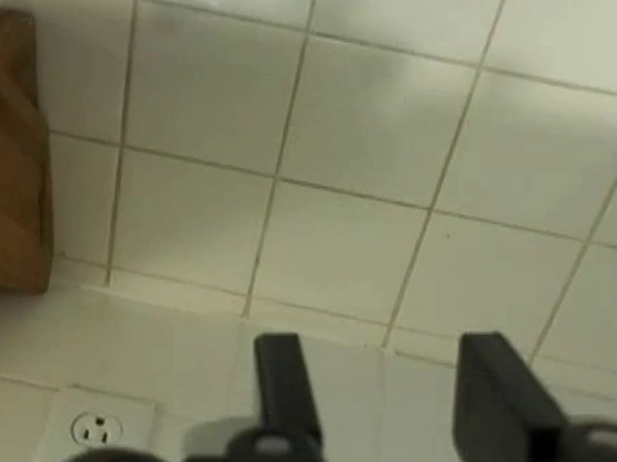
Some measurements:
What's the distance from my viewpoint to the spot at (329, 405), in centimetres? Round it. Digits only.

76

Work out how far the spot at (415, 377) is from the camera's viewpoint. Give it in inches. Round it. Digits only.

32

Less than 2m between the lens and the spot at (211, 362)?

yes

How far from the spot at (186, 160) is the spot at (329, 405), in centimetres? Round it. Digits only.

21

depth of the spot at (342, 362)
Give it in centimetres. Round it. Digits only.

80

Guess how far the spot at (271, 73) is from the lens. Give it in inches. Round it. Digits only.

27

